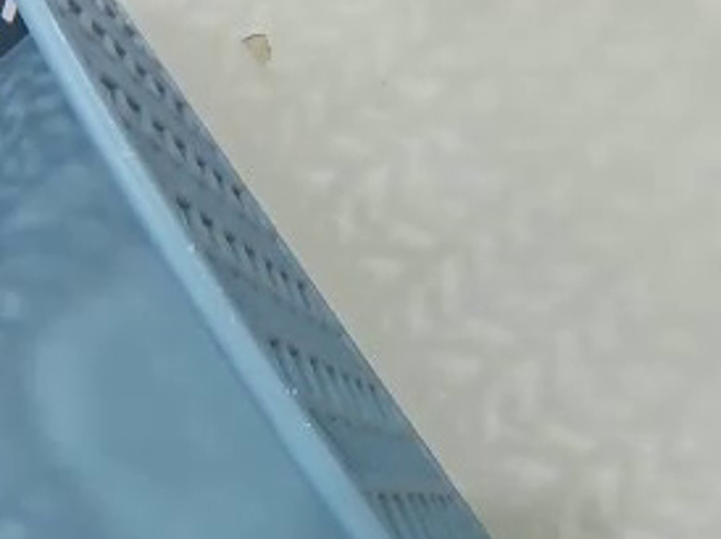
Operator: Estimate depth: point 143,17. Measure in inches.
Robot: 12.2 inches.
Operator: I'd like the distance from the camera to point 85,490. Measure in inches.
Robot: 10.8 inches.
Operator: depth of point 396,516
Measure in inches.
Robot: 5.7 inches.
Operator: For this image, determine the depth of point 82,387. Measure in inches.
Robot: 11.1 inches.
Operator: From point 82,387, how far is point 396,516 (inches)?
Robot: 6.5 inches.
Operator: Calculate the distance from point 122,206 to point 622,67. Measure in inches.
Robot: 6.1 inches.
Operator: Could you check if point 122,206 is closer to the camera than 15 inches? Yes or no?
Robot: Yes.
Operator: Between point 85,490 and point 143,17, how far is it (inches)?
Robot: 6.1 inches.
